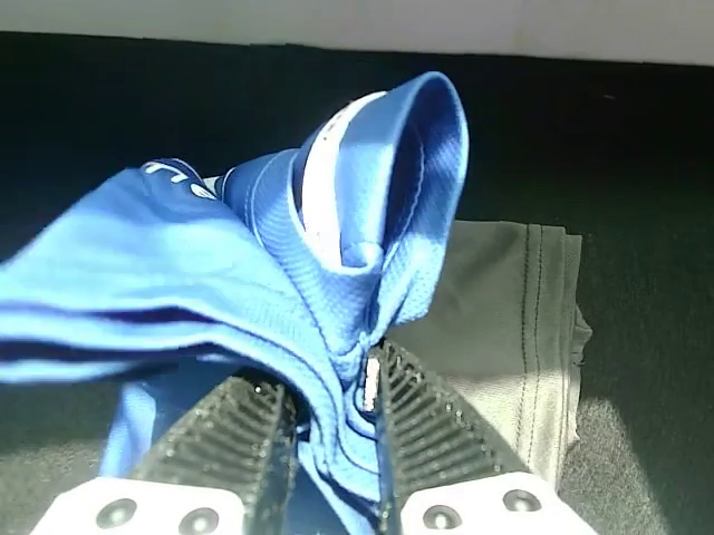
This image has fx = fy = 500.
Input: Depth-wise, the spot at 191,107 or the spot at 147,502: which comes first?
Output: the spot at 147,502
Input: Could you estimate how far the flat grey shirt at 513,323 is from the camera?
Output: about 26.9cm
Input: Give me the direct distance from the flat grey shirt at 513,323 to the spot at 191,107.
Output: about 21.7cm
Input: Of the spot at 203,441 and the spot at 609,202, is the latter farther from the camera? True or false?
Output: true
